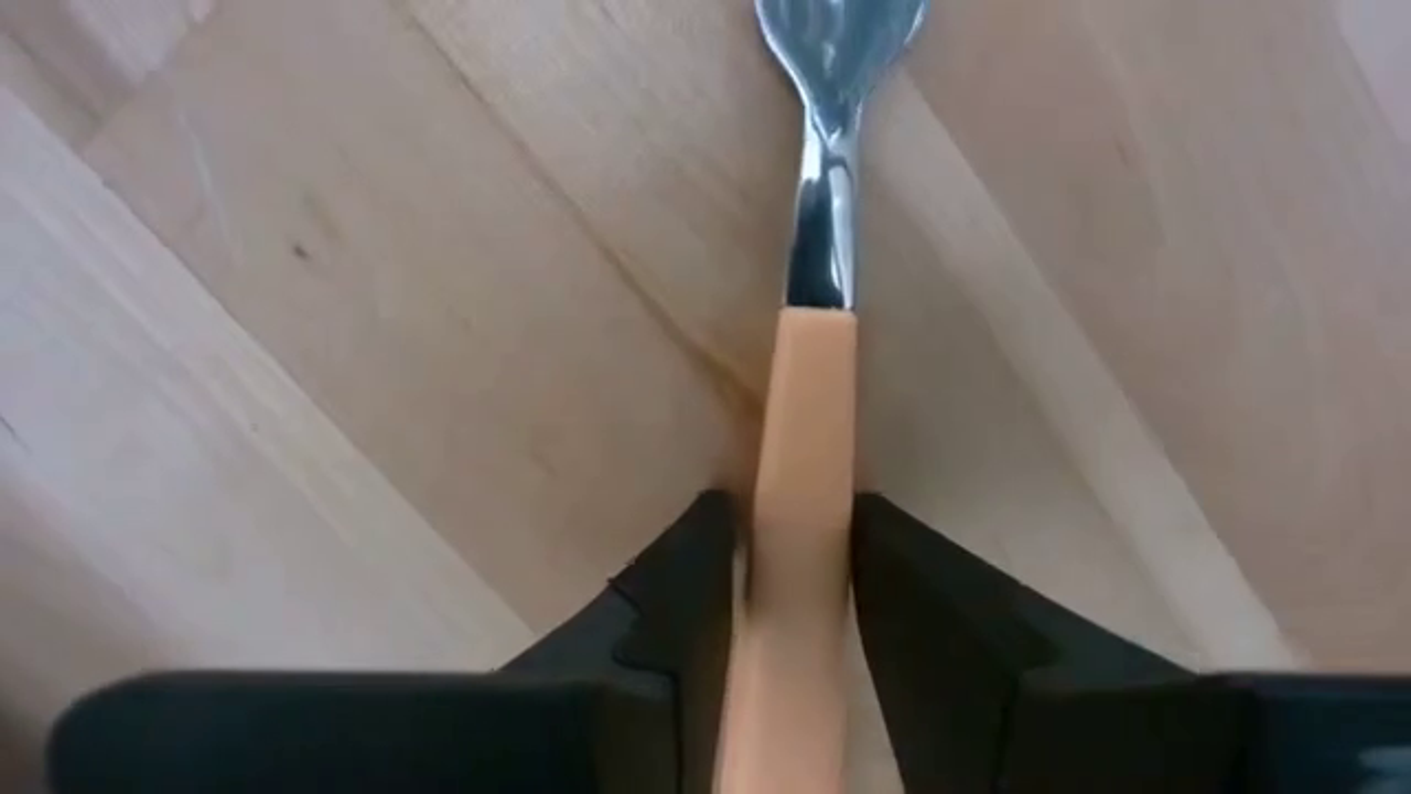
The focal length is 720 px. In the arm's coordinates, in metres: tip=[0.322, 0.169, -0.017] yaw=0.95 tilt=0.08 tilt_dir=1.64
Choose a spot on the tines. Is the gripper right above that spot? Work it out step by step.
Tines: pixel (834, 45)
Going straight down, the gripper lands at: (777, 528)
Error right in the picture: about 0.004 m
Error up in the picture: about 0.067 m
Picture right, in the arm's axes = (cos(yaw), sin(yaw)) = (cos(0.95), sin(0.95)) = (0.582, 0.813)
Picture up, in the arm's axes = (-sin(yaw), cos(yaw)) = (-0.813, 0.582)
Move = error right * picture right + error up * picture up = 0.004 * (0.582, 0.813) + 0.067 * (-0.813, 0.582) = (-0.052, 0.042) m
Target = tip + move = (0.322, 0.169) + (-0.052, 0.042) = (0.270, 0.211) m
Length of the move = sqrt((-0.052)^2 + 0.042^2) = 0.067 m
Lined up (within 0.02 m)? 0.067 >= 0.02, so no
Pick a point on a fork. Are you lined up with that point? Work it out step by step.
Fork: pixel (805, 331)
Going straight down, the gripper lands at: (777, 528)
Error right in the picture: about 0.001 m
Error up in the picture: about 0.033 m
Picture right, in the arm's axes = (cos(yaw), sin(yaw)) = (cos(0.95), sin(0.95)) = (0.582, 0.813)
Picture up, in the arm's axes = (-sin(yaw), cos(yaw)) = (-0.813, 0.582)
Move = error right * picture right + error up * picture up = 0.001 * (0.582, 0.813) + 0.033 * (-0.813, 0.582) = (-0.026, 0.020) m
Target = tip + move = (0.322, 0.169) + (-0.026, 0.020) = (0.296, 0.189) m
Length of the move = sqrt((-0.026)^2 + 0.020^2) = 0.033 m
Lined up (within 0.02 m)? 0.033 >= 0.02, so no
